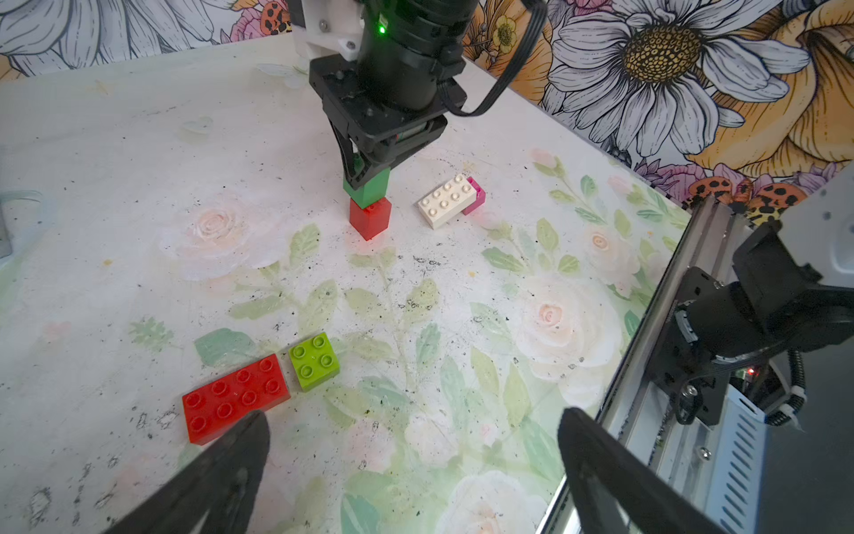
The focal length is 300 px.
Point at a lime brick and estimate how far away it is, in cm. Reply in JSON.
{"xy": [314, 355], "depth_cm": 23.7}
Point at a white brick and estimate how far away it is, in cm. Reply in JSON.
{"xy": [445, 200], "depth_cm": 34.9}
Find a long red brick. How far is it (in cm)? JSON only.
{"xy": [235, 398], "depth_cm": 21.4}
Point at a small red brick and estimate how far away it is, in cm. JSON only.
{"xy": [369, 220], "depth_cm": 30.7}
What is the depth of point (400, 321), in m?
0.29
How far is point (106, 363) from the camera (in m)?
0.23
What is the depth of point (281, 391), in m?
0.22
